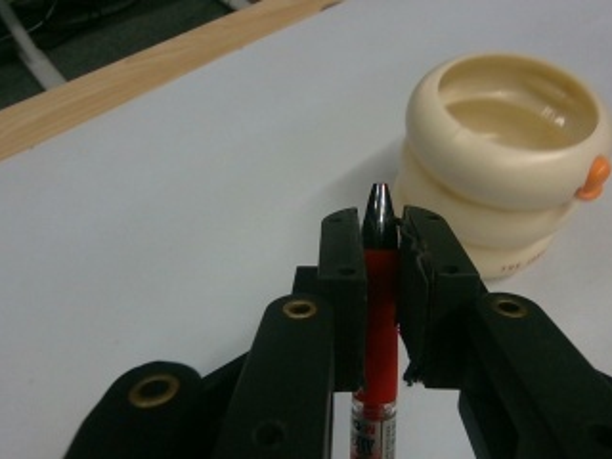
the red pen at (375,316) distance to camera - 102 mm.
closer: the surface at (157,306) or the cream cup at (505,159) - The cream cup at (505,159).
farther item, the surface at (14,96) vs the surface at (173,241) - The surface at (14,96).
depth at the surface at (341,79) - 375 mm.
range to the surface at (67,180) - 315 mm.
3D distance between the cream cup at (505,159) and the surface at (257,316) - 157 mm.
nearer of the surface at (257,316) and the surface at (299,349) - The surface at (299,349).
